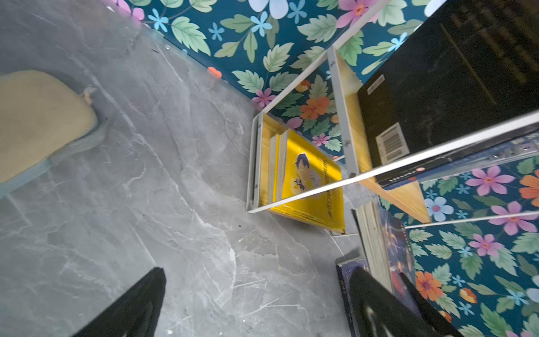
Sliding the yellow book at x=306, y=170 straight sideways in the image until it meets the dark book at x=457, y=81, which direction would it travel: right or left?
Right
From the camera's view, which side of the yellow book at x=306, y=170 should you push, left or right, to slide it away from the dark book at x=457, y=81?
Right
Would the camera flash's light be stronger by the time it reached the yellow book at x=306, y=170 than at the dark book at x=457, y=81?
No
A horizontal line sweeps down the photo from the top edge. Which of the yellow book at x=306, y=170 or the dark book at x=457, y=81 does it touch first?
The dark book
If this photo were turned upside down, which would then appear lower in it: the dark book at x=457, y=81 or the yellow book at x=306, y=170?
The dark book
